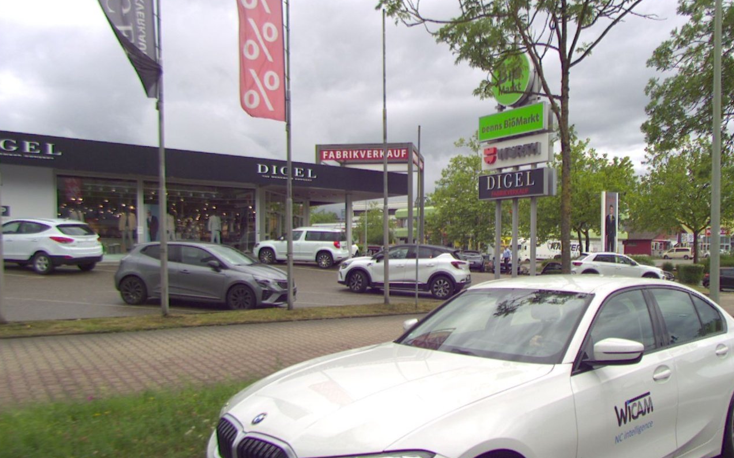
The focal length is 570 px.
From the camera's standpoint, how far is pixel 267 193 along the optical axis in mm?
33122

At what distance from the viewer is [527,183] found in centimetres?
1828

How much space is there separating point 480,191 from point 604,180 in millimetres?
22937

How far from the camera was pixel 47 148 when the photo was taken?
21.4 meters

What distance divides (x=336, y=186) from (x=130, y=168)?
8851 millimetres

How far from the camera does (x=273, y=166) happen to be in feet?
84.8

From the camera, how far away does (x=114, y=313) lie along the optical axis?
12.1 meters

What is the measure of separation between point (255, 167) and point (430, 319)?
21791mm

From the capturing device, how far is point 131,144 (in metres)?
23.0

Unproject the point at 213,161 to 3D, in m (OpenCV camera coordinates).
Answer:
(-6.22, -2.62, 24.56)

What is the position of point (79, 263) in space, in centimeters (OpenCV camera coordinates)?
(-916, 110, 1947)

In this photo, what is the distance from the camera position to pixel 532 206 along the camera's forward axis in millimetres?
38821

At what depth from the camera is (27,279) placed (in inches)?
696

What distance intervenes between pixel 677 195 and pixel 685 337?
155 feet

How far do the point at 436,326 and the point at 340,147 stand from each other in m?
23.9

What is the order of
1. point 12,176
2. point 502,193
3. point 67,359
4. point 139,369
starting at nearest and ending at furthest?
1. point 139,369
2. point 67,359
3. point 502,193
4. point 12,176

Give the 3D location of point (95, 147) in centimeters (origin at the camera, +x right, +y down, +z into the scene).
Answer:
(-980, -283, 2228)

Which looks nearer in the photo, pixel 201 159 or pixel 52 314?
pixel 52 314

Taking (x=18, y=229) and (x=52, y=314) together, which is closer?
(x=52, y=314)

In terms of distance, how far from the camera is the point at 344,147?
27.8 m

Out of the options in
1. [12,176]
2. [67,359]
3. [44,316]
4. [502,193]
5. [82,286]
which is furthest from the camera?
[12,176]

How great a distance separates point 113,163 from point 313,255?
820 cm

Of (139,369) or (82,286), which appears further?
(82,286)
